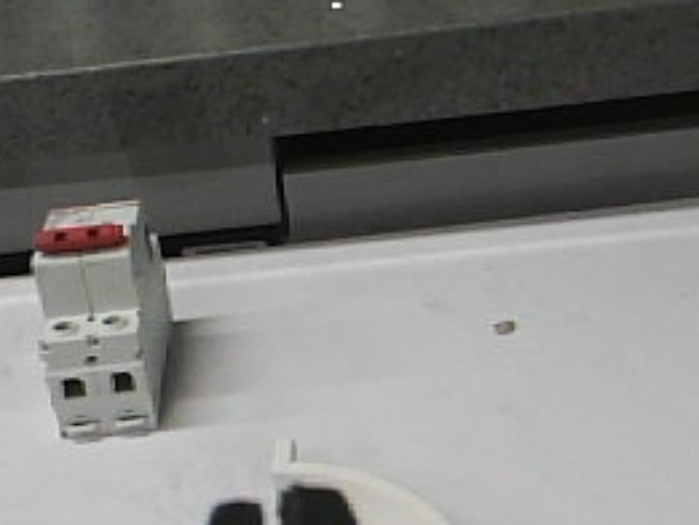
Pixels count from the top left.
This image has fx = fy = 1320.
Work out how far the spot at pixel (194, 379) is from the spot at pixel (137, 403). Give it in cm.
4.0 centimetres
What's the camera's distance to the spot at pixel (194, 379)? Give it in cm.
49.8 centimetres
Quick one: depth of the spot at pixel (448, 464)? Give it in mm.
435 millimetres
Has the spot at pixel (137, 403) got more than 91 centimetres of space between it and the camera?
no
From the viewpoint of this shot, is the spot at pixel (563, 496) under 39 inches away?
yes
